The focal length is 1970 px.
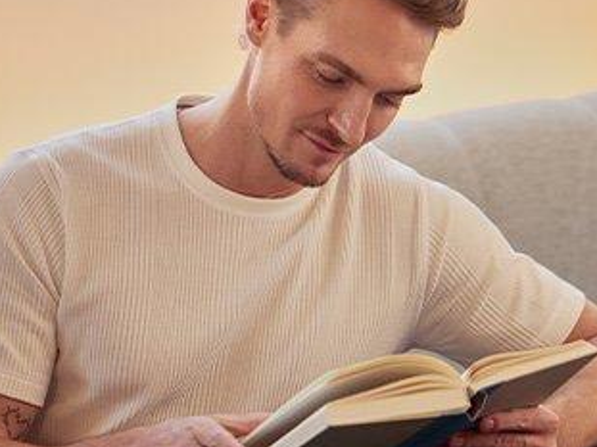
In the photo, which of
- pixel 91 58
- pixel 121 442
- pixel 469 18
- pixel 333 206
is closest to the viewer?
pixel 121 442

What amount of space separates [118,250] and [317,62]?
30cm

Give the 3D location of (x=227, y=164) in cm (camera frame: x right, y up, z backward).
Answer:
(-8, 7, -221)

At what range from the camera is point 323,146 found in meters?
2.14

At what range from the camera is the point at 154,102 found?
10.9 feet

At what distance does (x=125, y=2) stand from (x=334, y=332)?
1207mm

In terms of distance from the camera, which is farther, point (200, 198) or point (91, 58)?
point (91, 58)

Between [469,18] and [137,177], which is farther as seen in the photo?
[469,18]

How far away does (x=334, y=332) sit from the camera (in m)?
2.20

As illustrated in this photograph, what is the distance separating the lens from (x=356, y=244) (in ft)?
7.41

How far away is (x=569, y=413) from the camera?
2.18m

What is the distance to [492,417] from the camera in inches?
78.8

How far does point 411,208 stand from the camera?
7.57 feet

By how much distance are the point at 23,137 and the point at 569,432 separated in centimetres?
127

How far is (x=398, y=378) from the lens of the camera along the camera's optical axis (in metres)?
1.80

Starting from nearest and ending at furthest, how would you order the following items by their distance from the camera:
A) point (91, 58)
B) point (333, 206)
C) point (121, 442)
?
point (121, 442)
point (333, 206)
point (91, 58)

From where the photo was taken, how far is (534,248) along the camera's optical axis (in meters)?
3.29

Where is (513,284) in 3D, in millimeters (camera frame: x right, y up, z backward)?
(256, -73, -2342)

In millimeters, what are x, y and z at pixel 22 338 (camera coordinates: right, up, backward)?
(-289, -120, -2055)

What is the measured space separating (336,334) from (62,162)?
14.2 inches

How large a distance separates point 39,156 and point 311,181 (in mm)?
299

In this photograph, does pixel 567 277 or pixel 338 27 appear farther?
pixel 567 277

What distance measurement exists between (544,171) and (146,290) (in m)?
1.36
